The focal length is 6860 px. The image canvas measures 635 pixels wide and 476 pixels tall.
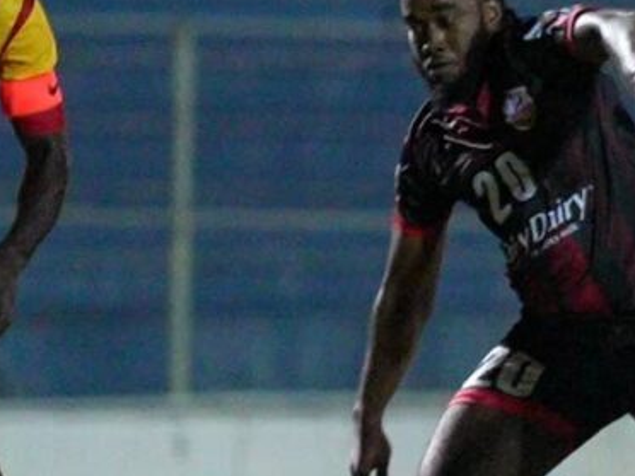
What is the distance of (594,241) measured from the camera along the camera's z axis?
16.5 m

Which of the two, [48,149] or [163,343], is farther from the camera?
[163,343]

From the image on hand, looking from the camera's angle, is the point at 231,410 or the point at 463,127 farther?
the point at 231,410

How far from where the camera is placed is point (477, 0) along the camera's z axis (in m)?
16.3

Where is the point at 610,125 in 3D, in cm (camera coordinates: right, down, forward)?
(72, -28, 1675)

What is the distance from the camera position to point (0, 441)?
31.0 metres

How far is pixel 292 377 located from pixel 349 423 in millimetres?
1075

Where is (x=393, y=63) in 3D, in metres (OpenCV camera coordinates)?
(0.38, -0.88, 34.47)

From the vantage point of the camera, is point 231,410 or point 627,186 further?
point 231,410

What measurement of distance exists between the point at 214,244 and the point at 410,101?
13.7ft

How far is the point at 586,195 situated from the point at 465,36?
55 centimetres

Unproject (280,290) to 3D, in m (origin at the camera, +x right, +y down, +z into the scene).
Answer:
(-0.17, 0.25, 32.36)

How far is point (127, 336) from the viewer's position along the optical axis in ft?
104

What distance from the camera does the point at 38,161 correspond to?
660 inches

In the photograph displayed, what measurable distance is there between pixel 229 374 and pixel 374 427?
15.1 meters

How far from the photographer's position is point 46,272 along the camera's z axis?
32.5 metres

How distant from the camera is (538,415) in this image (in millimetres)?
16788

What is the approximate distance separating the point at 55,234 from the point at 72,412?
3.90 feet

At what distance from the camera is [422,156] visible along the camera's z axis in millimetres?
16735

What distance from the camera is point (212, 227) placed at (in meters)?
31.8

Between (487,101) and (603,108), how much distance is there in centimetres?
40
